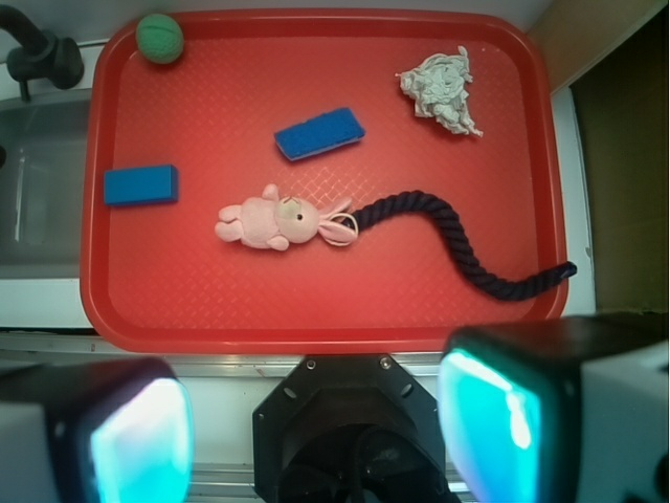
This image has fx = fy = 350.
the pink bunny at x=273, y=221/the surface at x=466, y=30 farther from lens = the surface at x=466, y=30
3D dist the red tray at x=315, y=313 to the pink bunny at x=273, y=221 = 3.3 inches
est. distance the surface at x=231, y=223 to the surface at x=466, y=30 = 10.7 inches
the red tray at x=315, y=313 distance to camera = 11.2 inches
